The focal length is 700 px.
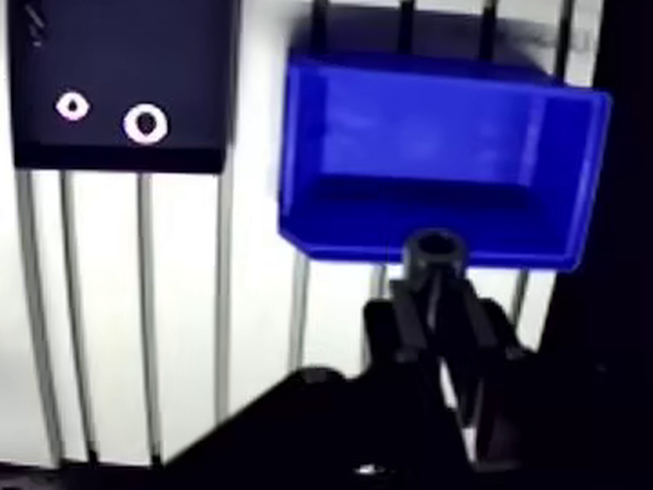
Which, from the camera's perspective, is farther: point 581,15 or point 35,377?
point 35,377

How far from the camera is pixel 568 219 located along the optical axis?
37.7 centimetres

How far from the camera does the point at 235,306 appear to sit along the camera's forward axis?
45.3cm

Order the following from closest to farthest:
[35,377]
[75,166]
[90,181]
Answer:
1. [75,166]
2. [90,181]
3. [35,377]

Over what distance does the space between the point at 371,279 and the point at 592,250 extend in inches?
48.37

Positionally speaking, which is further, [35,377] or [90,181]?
[35,377]

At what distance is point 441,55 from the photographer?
0.399 meters

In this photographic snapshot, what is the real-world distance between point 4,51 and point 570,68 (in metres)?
0.336

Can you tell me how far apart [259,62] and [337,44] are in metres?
0.046

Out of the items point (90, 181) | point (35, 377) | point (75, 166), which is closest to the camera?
point (75, 166)

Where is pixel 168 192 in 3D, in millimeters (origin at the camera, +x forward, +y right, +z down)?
(419, -97, -32)

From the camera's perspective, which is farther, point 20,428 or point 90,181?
point 20,428

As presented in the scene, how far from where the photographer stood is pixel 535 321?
0.474 m

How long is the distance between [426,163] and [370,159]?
35mm

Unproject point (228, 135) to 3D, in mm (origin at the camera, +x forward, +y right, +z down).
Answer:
(406, -58, -64)

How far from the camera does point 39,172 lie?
40.8cm

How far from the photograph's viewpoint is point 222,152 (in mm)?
382

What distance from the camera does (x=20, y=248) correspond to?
1.361 feet

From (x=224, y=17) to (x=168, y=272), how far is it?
6.53 inches

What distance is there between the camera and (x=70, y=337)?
0.455 m

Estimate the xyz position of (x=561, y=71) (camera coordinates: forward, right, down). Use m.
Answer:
(0.413, 0.148, -0.108)

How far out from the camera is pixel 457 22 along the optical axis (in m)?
0.392

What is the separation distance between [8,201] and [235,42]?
0.172 metres
